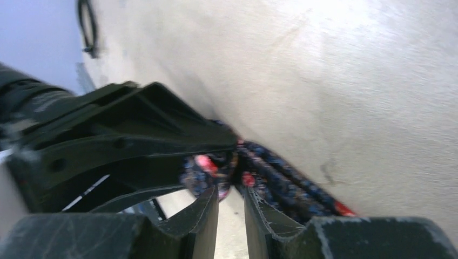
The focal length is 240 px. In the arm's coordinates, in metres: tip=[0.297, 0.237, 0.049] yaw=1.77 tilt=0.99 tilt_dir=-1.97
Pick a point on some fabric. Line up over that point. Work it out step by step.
Fabric: pixel (264, 172)
Spot straight below the gripper: (262, 177)
Error right in the image ≈ 0.003 m
Error up in the image ≈ 0.005 m
Image right, in the arm's axes = (cos(yaw), sin(yaw)) = (cos(1.77), sin(1.77)) = (-0.198, 0.980)
Image up, in the arm's axes = (-sin(yaw), cos(yaw)) = (-0.980, -0.198)
Move = error right × image right + error up × image up = 0.003 × (-0.198, 0.980) + 0.005 × (-0.980, -0.198) = (-0.005, 0.002) m
Goal = tip + move = (0.297, 0.237) + (-0.005, 0.002) = (0.292, 0.239) m
Length of the move = √((-0.005)² + 0.002²) = 0.005 m
Lined up already (within 0.02 m)? 0.005 < 0.02, so yes
